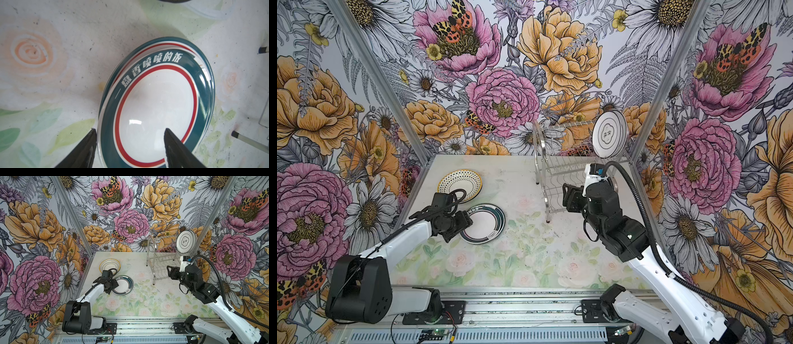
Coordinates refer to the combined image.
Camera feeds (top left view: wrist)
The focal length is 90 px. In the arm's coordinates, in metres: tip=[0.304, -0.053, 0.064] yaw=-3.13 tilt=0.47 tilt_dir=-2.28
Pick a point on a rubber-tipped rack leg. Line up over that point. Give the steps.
Rubber-tipped rack leg: pixel (235, 133)
Going straight down, the gripper lands at: (123, 121)
Error right in the image ≈ 0.334 m
Error up in the image ≈ -0.109 m
Image right, in the arm's axes = (cos(yaw), sin(yaw)) = (cos(-3.13), sin(-3.13)) = (-1.000, -0.012)
Image up, in the arm's axes = (-sin(yaw), cos(yaw)) = (0.012, -1.000)
Move = error right × image right + error up × image up = 0.334 × (-1.000, -0.012) + (-0.109) × (0.012, -1.000) = (-0.335, 0.105) m
Target = tip + move = (0.304, -0.053) + (-0.335, 0.105) = (-0.031, 0.052) m
Length of the move = √((-0.335)² + 0.105²) = 0.351 m
Already lined up (within 0.02 m)? 0.351 ≥ 0.02, so no
